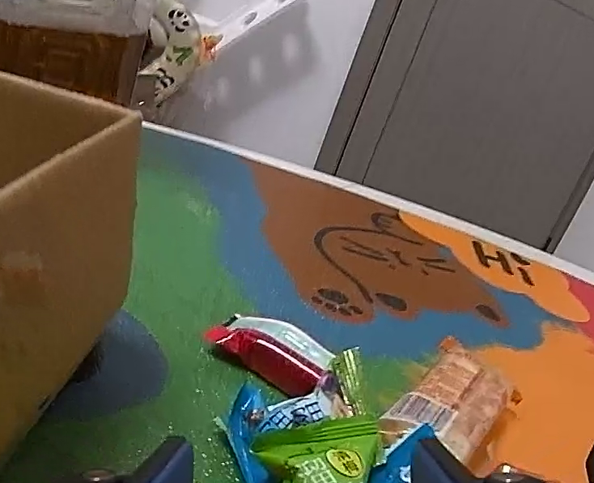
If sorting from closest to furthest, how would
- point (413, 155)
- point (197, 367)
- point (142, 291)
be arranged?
point (197, 367)
point (142, 291)
point (413, 155)

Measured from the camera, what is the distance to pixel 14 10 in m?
0.31

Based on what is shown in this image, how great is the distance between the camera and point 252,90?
6.032 ft

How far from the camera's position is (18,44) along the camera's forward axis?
1.054ft

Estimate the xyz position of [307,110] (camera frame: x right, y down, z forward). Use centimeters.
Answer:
(3.3, -40.8, 185.2)

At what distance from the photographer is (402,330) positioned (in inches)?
12.64

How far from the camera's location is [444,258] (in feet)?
1.37

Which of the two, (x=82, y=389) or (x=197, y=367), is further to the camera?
(x=197, y=367)

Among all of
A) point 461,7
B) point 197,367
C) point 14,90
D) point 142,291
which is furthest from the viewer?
point 461,7

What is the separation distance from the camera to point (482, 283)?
1.331 feet

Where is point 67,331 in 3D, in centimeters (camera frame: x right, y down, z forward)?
(-6.9, 2.6, 17.1)

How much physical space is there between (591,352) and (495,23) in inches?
60.48

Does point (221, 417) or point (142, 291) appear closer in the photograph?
point (221, 417)

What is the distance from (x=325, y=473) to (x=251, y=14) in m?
1.61

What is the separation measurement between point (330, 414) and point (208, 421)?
2.00 inches

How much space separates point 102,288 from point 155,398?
5.7 cm

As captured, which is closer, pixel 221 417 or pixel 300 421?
pixel 300 421

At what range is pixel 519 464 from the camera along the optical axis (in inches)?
9.94

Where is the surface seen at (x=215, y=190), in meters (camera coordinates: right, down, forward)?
(-0.054, -0.034, 0.397)

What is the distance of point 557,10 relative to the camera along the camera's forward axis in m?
1.62

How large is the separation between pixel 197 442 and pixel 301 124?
172.1cm

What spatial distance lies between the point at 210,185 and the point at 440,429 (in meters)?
0.24

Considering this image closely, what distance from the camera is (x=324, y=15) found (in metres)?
1.71
